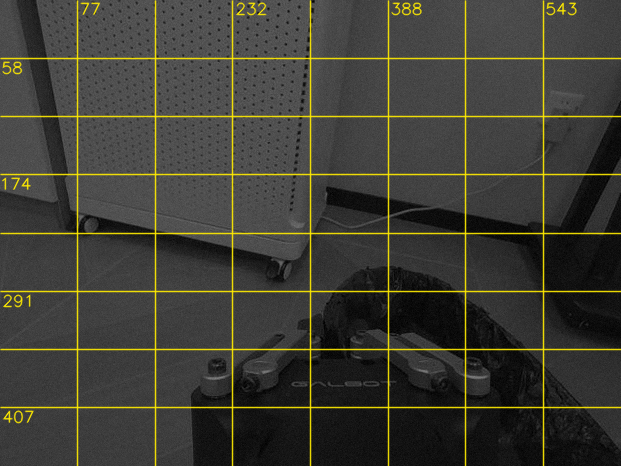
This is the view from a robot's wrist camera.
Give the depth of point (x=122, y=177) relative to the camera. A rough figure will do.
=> about 82 centimetres
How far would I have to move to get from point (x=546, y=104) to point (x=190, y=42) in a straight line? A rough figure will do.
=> about 90 centimetres
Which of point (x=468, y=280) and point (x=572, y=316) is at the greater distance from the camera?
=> point (x=468, y=280)
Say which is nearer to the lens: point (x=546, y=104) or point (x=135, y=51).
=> point (x=135, y=51)
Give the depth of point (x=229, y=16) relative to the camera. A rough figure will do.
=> about 64 centimetres
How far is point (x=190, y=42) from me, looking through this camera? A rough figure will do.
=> about 67 centimetres
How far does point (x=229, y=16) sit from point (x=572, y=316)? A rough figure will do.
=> about 91 centimetres
